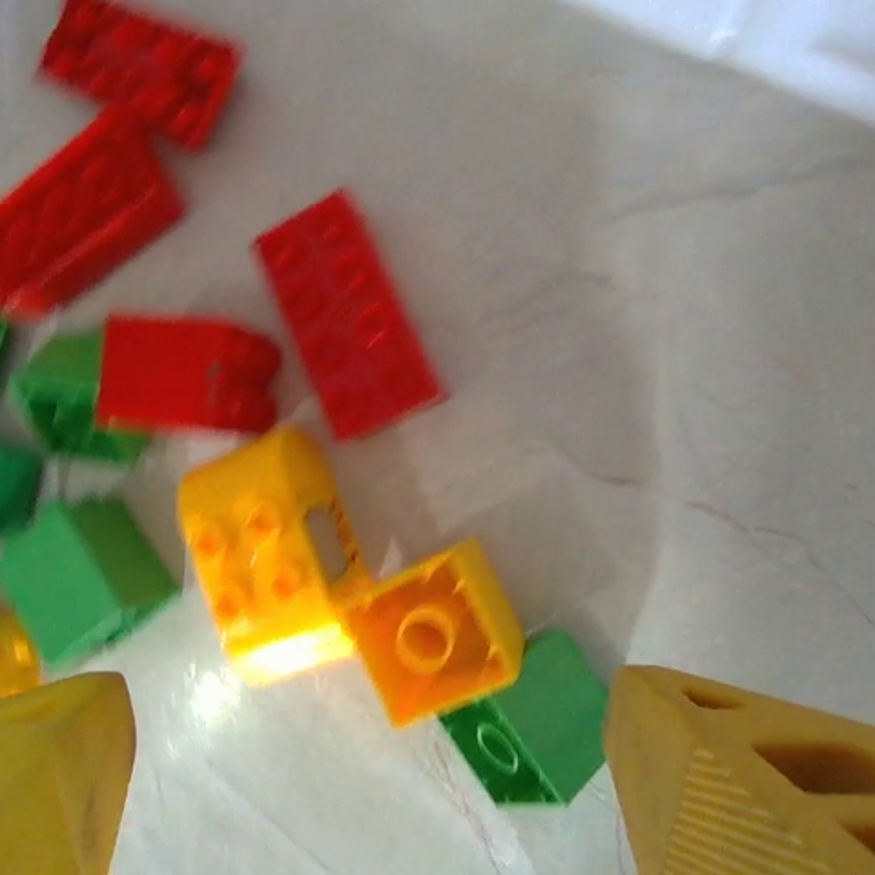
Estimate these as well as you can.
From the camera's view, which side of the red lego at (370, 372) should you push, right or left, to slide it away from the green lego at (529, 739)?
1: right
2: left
1
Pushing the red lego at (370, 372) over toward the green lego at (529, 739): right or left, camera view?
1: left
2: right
2
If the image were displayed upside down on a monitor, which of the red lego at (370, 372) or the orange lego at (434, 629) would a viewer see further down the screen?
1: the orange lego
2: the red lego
2
